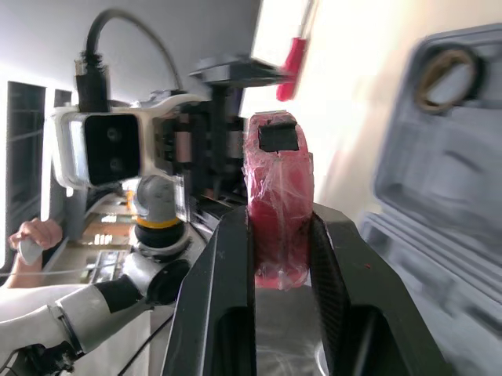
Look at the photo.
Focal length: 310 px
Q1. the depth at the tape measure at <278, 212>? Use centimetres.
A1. The tape measure at <278, 212> sits about 8.3 centimetres away.

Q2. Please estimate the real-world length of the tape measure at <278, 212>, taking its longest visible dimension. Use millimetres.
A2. Around 59 millimetres long.

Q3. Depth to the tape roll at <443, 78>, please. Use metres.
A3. That's 0.200 metres.

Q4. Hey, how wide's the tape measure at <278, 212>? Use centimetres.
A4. Around 1.8 centimetres across.

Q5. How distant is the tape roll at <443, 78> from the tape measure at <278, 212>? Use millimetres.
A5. approx 183 millimetres

